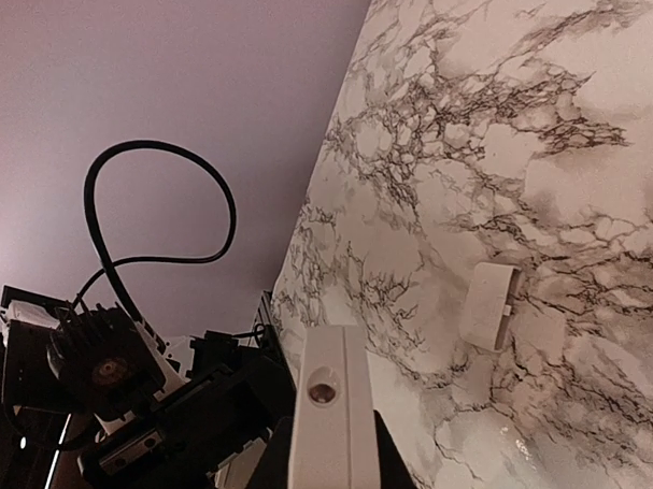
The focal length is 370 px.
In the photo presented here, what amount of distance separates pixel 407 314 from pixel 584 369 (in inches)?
6.85

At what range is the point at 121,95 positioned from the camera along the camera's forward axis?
0.579 meters

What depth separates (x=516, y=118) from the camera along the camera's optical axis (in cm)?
23.6

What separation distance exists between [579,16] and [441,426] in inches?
12.21

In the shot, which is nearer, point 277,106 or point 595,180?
point 595,180

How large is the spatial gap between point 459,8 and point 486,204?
236mm

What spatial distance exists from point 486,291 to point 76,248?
0.735 m

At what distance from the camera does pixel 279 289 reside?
2.276 feet

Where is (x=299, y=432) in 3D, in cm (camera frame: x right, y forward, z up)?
(-0.5, 6.4, -3.5)

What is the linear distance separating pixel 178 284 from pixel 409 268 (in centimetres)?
54.9

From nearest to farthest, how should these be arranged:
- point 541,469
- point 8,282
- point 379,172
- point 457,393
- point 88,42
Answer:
point 541,469 < point 457,393 < point 379,172 < point 88,42 < point 8,282

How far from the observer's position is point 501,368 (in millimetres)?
206

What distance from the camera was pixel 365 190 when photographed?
1.479 ft

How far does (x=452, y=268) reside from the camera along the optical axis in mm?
275

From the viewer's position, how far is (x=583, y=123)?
18.2cm

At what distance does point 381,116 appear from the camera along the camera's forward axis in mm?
453

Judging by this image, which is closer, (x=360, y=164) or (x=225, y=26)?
(x=360, y=164)

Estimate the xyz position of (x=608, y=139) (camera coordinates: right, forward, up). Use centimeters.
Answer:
(16.2, 16.4, 6.0)

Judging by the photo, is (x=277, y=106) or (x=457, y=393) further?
(x=277, y=106)

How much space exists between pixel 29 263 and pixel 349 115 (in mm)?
708

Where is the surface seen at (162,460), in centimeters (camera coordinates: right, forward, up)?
(-8.1, 15.2, -10.9)

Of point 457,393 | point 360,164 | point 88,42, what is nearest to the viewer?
point 457,393

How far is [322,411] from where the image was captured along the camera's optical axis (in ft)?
0.221
